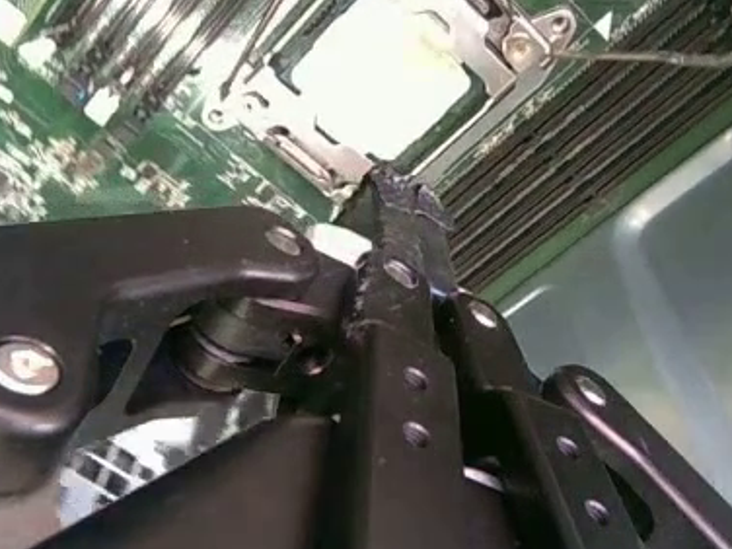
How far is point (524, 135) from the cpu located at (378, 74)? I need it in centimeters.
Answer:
Approx. 5.1cm.
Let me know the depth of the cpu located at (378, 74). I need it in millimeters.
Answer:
Approx. 230mm.
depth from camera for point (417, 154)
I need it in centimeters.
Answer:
Approx. 24.9cm.
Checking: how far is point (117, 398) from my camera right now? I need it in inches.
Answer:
Approx. 3.8in.
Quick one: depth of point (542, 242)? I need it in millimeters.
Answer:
Approx. 268mm.
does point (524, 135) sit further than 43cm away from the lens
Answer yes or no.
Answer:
No.
